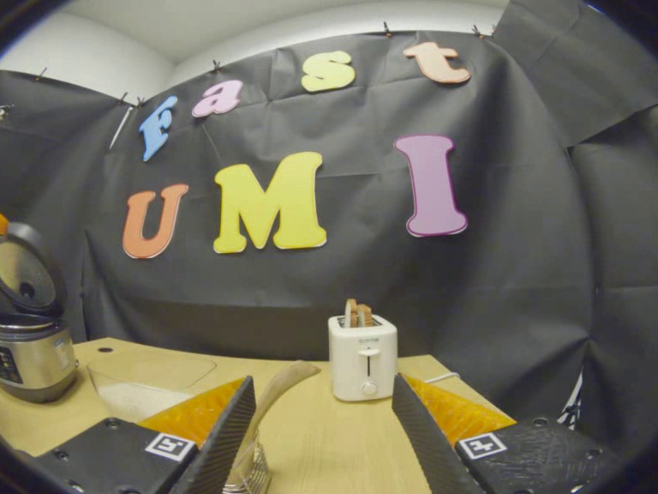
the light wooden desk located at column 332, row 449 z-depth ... 28.9cm
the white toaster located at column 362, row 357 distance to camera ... 45.5cm
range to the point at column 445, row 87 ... 68.2cm
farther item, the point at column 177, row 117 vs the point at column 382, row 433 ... the point at column 177, row 117
